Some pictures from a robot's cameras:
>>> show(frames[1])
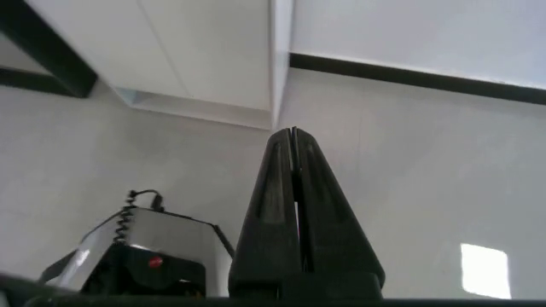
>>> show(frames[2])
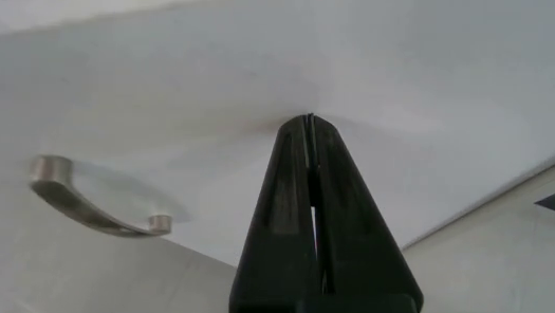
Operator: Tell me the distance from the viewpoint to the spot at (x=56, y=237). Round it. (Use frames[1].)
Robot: Roughly 100 cm from the viewpoint.
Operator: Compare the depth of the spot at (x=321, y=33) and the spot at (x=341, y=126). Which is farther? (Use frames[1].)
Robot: The spot at (x=341, y=126) lies farther out.
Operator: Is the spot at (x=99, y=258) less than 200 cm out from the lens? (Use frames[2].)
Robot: yes
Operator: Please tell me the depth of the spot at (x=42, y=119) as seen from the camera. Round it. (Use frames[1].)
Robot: I'd estimate 117 cm.
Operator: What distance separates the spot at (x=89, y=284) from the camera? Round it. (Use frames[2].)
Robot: Close to 99 cm.
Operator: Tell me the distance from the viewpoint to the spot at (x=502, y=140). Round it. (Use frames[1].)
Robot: Approximately 105 cm.
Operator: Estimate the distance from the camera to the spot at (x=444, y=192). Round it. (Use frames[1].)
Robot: It's about 101 cm away.
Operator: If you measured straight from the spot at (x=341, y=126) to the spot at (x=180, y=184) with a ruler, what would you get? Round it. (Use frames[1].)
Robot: ~67 cm
